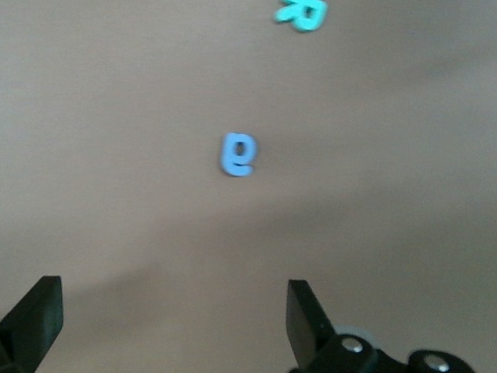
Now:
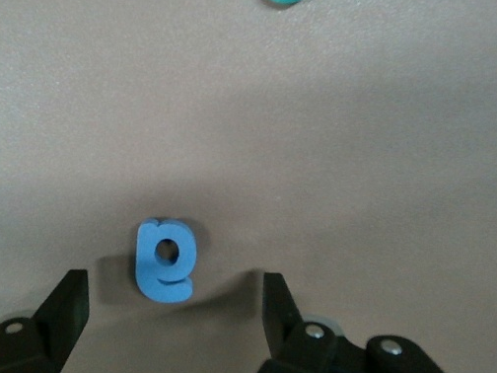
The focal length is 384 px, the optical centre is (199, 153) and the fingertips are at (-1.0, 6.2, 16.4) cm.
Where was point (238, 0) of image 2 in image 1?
[280, 28]
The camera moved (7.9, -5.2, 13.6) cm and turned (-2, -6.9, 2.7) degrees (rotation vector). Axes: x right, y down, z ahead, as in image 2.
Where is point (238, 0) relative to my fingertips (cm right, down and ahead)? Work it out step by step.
Match in image 1: (280, 28)
Lens distortion: small
Corrected for the turn = (280, 28) rotated by (2, 6.9, -2.7) degrees = (324, 4)
Shift in x = 324 - 238 = 86 px
Pixels from centre = 324 - 199 = 125 px
Depth = (focal length × move right - pixels from centre × move ahead) / shift = (384 × 7.9 - 125 × 13.6) / 86 = (3033.6 - 1700) / 86 = 1333.6 / 86 = 15.5 cm
Right of the camera = (x - centre x) × depth / focal length = (238 - 199) × 15.5 / 384 = 1.6 cm
Down from the camera = (y - centre y) × depth / focal length = (0 - 153) × 15.5 / 384 = -6.2 cm
Offset = (right, down, depth) - fingertips = (1.6, -6.2, 15.5) - (-1.0, 6.2, 16.4) = (2.6, -12.4, -0.9) cm
Would the fingertips close on that exact spot? no
